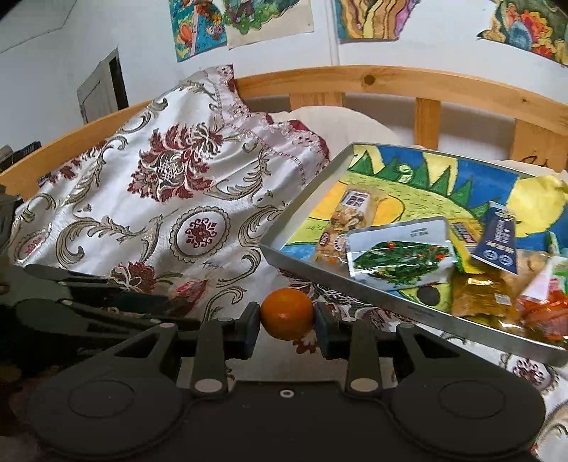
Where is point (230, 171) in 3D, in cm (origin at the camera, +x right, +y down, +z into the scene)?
(-9.1, -12.1, 41.7)

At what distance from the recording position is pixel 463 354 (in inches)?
2.42

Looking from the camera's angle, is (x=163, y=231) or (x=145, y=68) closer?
(x=163, y=231)

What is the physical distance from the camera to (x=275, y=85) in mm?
501

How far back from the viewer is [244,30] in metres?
0.504

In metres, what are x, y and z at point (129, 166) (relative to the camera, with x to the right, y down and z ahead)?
(-0.269, -0.134, 0.382)

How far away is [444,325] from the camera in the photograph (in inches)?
7.18

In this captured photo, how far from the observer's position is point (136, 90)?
0.872 metres

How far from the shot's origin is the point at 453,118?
1.199 ft

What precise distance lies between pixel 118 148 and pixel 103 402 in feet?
1.503

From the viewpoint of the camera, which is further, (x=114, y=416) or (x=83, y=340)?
(x=83, y=340)

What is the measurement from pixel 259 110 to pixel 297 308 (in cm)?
57.4

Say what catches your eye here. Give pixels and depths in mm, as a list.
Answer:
- small round orange (287, 311): 132 mm
- painted tray (408, 309): 199 mm
- blue packet (497, 238): 188 mm

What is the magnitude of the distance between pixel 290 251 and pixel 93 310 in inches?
9.04

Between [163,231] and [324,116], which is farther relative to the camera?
[324,116]

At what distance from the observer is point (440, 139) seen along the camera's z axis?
400mm

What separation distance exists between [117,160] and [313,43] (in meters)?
0.463

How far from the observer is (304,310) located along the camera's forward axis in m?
0.134
